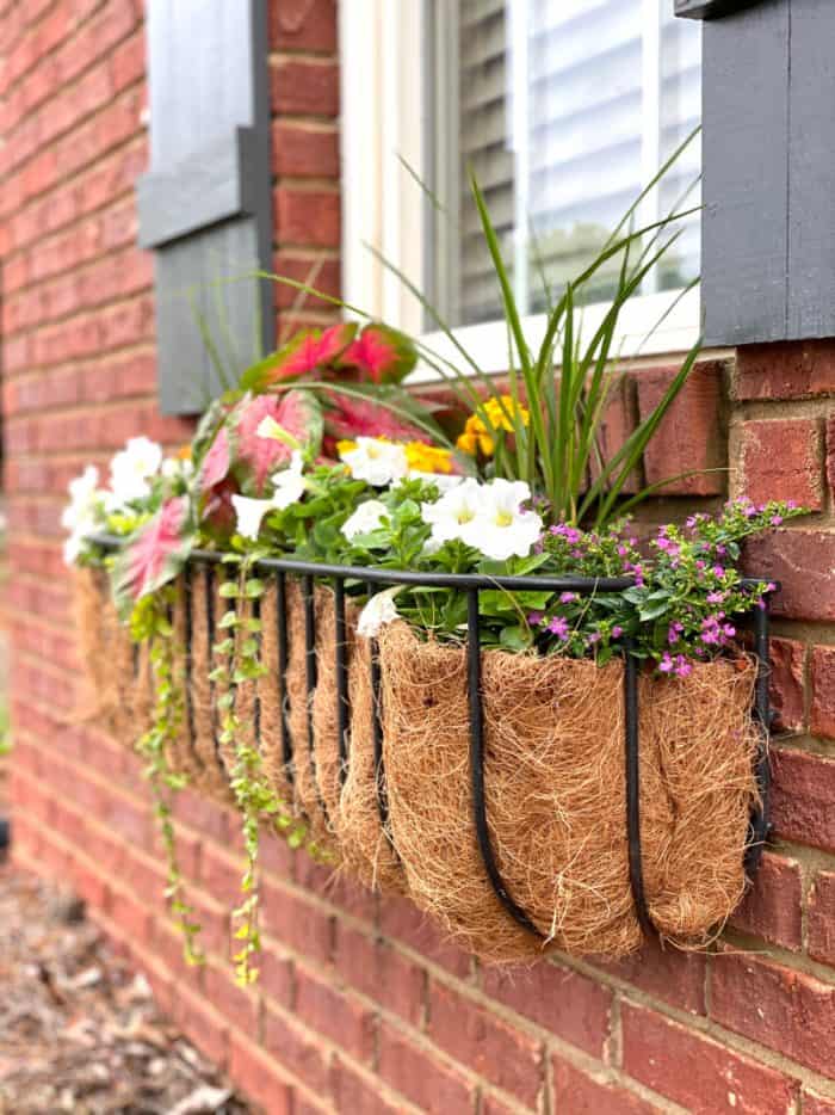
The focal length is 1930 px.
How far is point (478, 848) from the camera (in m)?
1.300
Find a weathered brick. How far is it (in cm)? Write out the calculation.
Location: (686, 431)
Opposite edges: (676, 368), (691, 494)
Size in pixels = √((691 - 676)² + (494 - 368)²) = 127 px
Physical size ≈ 9.2 cm
Distance = focal length × physical size / size in pixels = 1930 × 9.2 / 127 = 139.8 cm
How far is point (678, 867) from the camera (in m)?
1.302
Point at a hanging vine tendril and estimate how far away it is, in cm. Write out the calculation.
Location: (164, 749)
Opposite edges: (153, 598), (192, 963)
Size in pixels = √((192 - 153)² + (963 - 598)²) = 367 px
Physical size ≈ 33.2 cm
Distance = focal length × physical size / size in pixels = 1930 × 33.2 / 367 = 174.6 cm
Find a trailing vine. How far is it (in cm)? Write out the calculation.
Location: (246, 750)
Opposite edges: (235, 556), (257, 975)
Size in pixels = √((257 - 235)² + (975 - 556)²) = 420 px
Physical size ≈ 33.8 cm
Distance = focal length × physical size / size in pixels = 1930 × 33.8 / 420 = 155.3 cm
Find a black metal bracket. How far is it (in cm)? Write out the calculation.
Location: (477, 702)
Opposite edges: (91, 540), (764, 807)
Size in pixels = √((764 - 91)² + (807 - 540)²) = 724 px
Physical size ≈ 48.7 cm
Distance = focal length × physical size / size in pixels = 1930 × 48.7 / 724 = 129.8 cm
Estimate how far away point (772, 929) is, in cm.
132.6
